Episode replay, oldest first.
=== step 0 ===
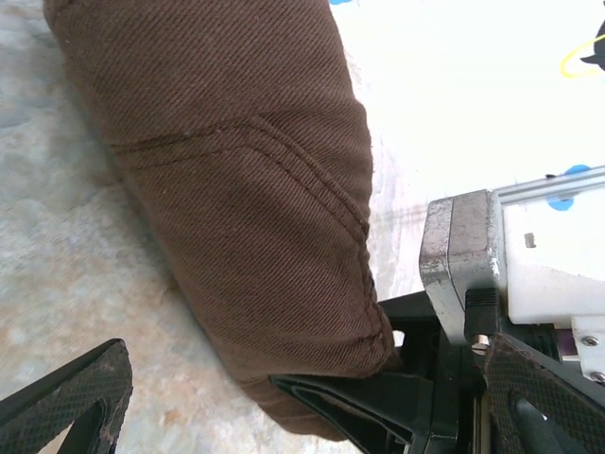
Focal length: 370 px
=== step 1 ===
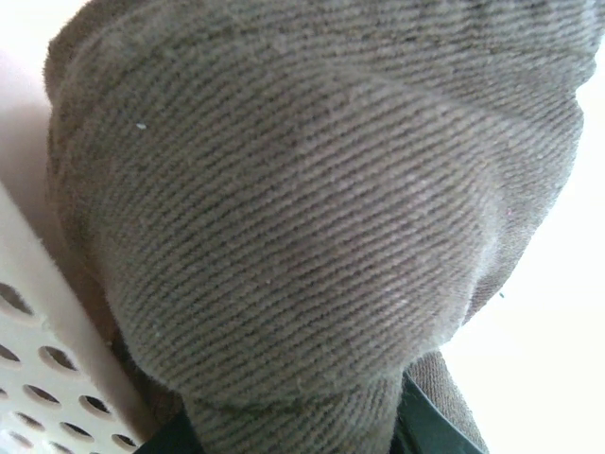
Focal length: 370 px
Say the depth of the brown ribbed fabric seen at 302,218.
About 5.4 cm.
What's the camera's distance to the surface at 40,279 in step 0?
13.4 cm.
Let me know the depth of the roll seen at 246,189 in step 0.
Somewhere near 12.5 cm.
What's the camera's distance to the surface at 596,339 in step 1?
About 37.8 cm.
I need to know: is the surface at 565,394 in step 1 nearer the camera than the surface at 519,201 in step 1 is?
Nope
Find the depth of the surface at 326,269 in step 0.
14.1 cm from the camera.
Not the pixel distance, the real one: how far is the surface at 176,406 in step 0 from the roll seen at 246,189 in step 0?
It comes to 11.5 cm.
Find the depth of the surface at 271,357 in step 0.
Close to 15.8 cm.
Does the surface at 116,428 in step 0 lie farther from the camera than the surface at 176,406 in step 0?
Nope
